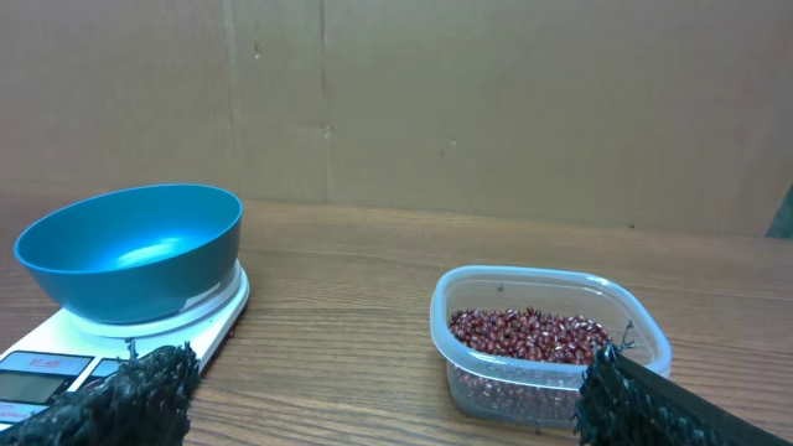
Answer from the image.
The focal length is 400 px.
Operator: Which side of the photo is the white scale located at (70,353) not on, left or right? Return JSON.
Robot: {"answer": "right"}
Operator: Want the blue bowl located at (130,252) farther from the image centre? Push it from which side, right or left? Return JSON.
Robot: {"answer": "right"}
